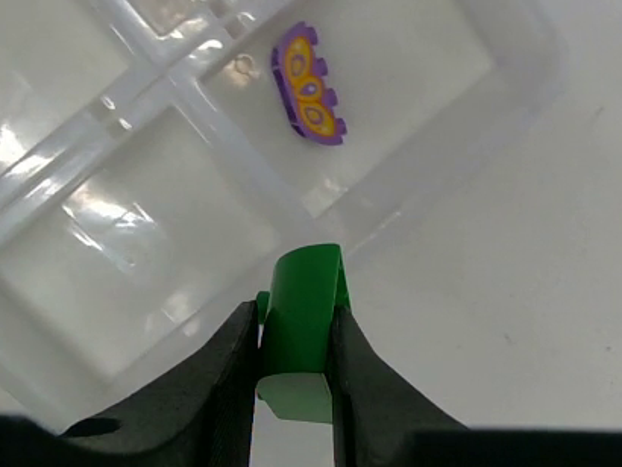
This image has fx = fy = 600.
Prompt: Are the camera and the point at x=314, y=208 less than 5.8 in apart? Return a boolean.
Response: False

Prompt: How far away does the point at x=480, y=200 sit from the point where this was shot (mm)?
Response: It's about 366 mm away.

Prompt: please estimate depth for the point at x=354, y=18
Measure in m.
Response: Estimated at 0.328 m.

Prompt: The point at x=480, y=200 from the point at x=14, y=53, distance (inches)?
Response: Roughly 10.8 in in a straight line.

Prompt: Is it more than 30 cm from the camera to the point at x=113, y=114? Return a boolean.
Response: False

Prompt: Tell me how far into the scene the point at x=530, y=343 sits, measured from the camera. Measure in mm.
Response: Somewhere near 395 mm.

